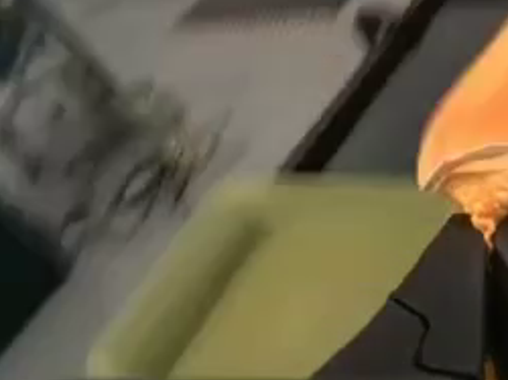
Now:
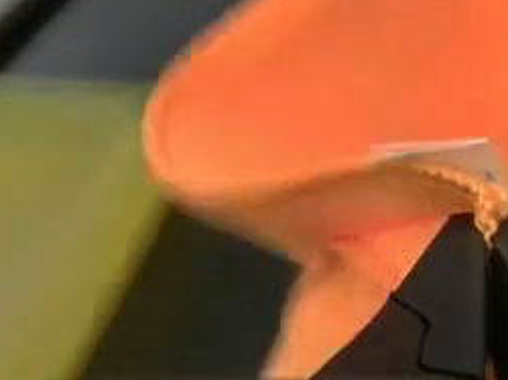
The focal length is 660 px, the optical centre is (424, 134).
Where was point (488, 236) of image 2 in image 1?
on the gripper
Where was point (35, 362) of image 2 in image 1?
out of view
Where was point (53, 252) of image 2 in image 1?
hidden
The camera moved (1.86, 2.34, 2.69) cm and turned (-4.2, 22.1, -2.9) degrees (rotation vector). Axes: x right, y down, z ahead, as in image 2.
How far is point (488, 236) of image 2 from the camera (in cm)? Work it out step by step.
In image 1: it moves with the camera, so can't triangulate
Estimated depth ≈ 9.7 cm
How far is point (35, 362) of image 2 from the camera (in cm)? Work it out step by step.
In image 1: out of view, so can't triangulate
Estimated depth ≈ 32.1 cm
